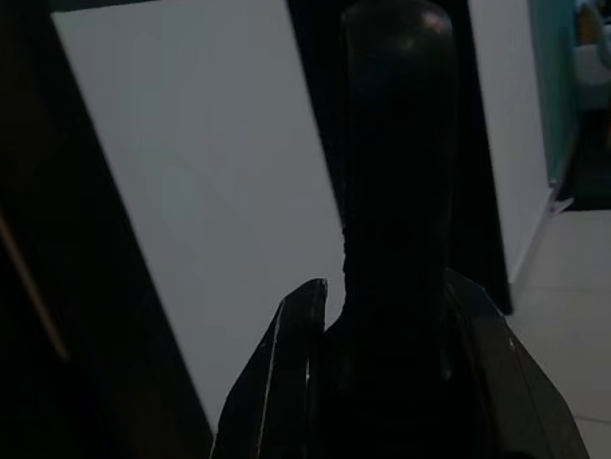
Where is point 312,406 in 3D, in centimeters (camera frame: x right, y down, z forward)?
(0.1, 2.3, 7.2)

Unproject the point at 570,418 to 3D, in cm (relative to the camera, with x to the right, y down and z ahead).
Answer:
(3.4, 2.4, 7.0)

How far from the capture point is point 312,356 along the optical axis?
0.08 m

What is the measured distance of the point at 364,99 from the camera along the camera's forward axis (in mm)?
67

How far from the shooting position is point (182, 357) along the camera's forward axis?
1.681ft

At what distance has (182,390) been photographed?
519 millimetres

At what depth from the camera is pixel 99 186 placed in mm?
451

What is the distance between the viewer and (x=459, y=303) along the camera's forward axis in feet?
0.27

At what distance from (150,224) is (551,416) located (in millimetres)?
445

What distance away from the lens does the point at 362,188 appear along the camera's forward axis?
0.07 metres

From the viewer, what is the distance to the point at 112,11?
45.2cm

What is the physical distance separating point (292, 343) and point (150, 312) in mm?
433

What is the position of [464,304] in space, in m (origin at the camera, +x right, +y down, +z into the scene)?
(0.025, 0.011, 0.083)

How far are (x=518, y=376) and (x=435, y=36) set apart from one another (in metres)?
0.04

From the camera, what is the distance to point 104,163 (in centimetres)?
45.1
